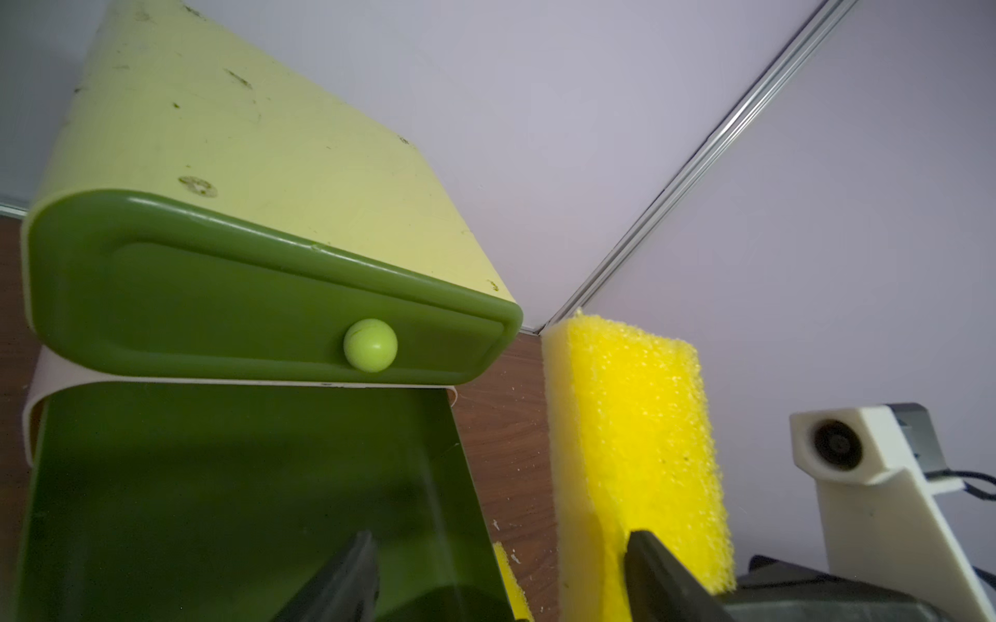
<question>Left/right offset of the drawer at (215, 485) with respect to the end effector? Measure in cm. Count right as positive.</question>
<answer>-18.8</answer>
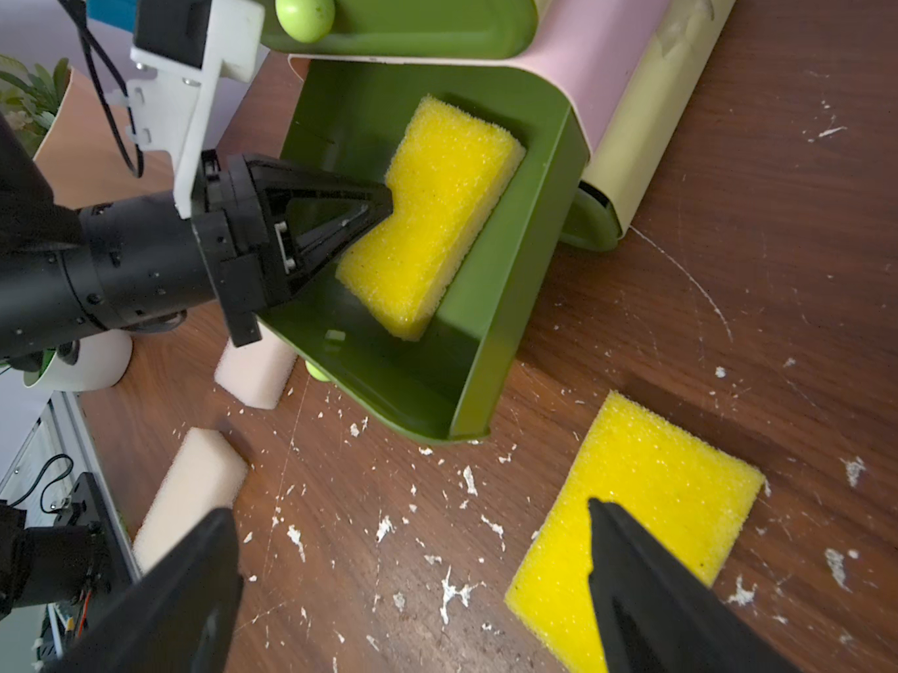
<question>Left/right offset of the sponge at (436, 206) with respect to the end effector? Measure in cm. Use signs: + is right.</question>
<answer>2.1</answer>
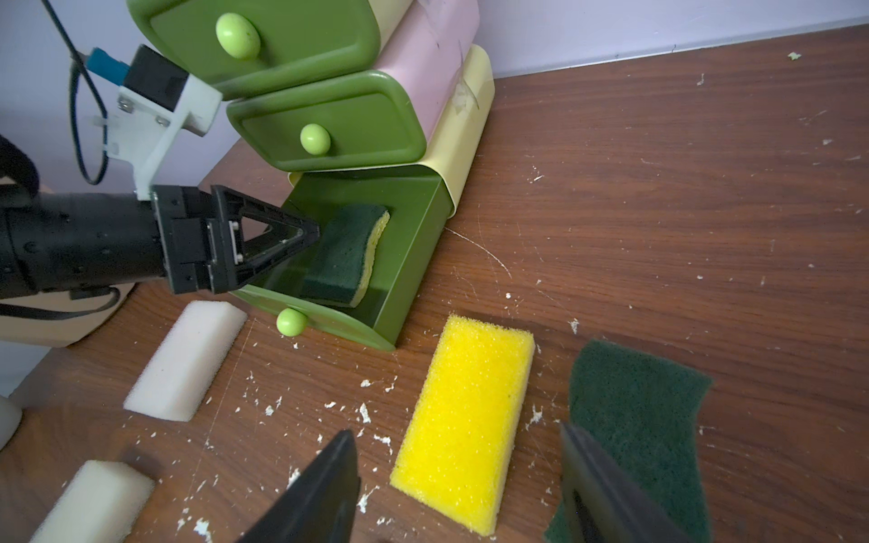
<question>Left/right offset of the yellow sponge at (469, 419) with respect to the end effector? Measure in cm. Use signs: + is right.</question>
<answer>1.4</answer>
